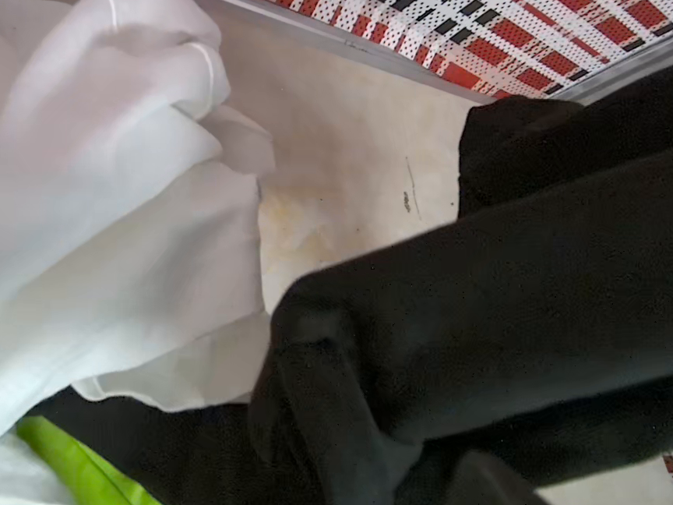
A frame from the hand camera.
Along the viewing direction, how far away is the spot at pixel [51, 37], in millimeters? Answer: ~151 mm
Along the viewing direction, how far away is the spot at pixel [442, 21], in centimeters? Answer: ~64.0 cm
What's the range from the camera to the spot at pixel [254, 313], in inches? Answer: ~7.5 in
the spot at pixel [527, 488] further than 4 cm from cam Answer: yep
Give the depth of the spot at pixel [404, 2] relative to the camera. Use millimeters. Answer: ~593 mm
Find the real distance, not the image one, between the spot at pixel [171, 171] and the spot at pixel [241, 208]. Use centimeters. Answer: ~3.4 cm
